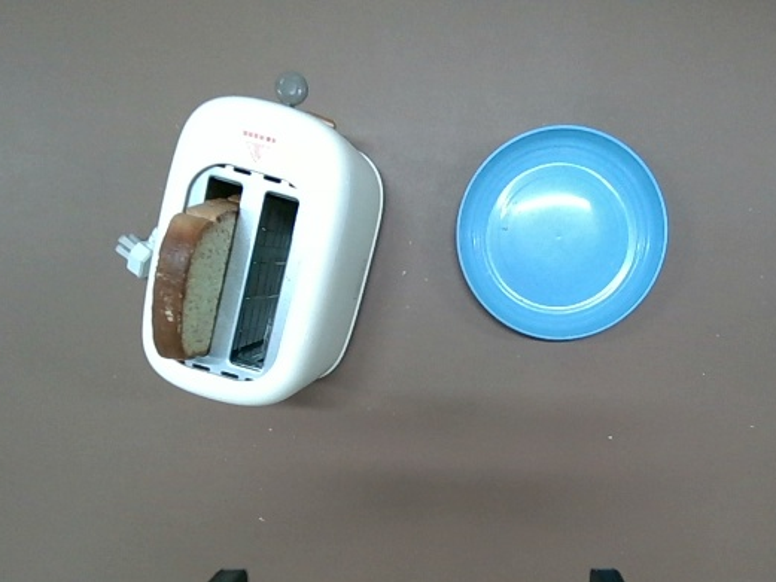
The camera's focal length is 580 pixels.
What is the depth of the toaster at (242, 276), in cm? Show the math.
Physical span ~ 22.2 cm
Edges: (180, 386), (330, 123)
Span in the image = sqrt((330 - 180)**2 + (386 - 123)**2) = 303 px
Distance from the camera = focal length * physical span / span in the image = 580 * 22.2 / 303 = 42.5 cm
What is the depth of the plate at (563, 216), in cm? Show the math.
Physical span ~ 19.9 cm
Edges: (562, 125), (562, 340)
Span in the image = 340 - 125 = 215 px
Distance from the camera = focal length * physical span / span in the image = 580 * 19.9 / 215 = 53.7 cm
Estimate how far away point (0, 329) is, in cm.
58.9
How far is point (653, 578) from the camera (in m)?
0.623
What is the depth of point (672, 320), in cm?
57.8
